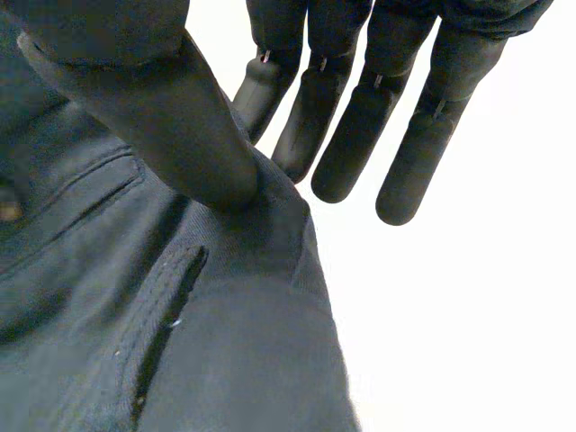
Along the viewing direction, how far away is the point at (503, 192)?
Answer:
45.4 cm
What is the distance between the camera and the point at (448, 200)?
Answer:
45.7 cm
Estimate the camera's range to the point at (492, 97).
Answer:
54.3 cm
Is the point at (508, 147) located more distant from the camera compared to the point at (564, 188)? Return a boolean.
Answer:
true
